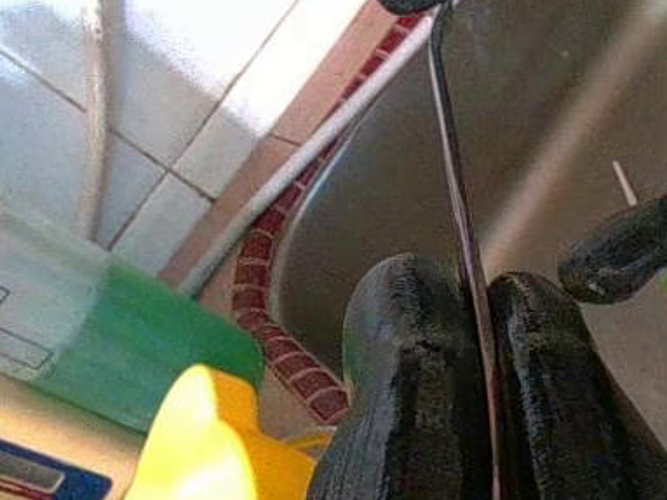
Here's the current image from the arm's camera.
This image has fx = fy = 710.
additional distance point (58, 471) beyond point (202, 495) (centimetres): 8.9
camera proximity point (406, 72) vs point (559, 460): point (559, 460)
closer to camera (point (216, 344) vs point (180, 148)): point (216, 344)
point (505, 180) depth (from camera) (centimetres): 46.6
direct distance point (180, 148)–point (58, 471) (centimetres): 23.1
dist point (559, 460) to point (505, 180) (centimetres): 42.4
